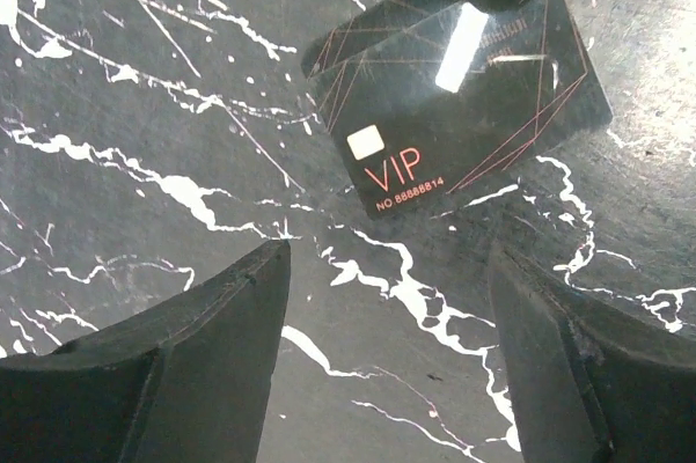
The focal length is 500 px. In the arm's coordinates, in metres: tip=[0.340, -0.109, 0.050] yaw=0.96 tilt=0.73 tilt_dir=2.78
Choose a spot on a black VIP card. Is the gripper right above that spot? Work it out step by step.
Black VIP card: pixel (455, 79)
Spot straight below the gripper: (406, 228)
Gap right in the picture ≈ 0.017 m
Gap up in the picture ≈ 0.052 m
Picture right, in the arm's axes = (cos(yaw), sin(yaw)) = (cos(0.96), sin(0.96)) = (0.574, 0.819)
Picture up, in the arm's axes = (-sin(yaw), cos(yaw)) = (-0.819, 0.574)
Move = gap right × picture right + gap up × picture up = 0.017 × (0.574, 0.819) + 0.052 × (-0.819, 0.574) = (-0.033, 0.044) m
New position = tip + move = (0.340, -0.109) + (-0.033, 0.044) = (0.307, -0.065) m
Distance to move = √((-0.033)² + 0.044²) = 0.055 m
Lined up (within 0.02 m)? 0.055 ≥ 0.02, so no
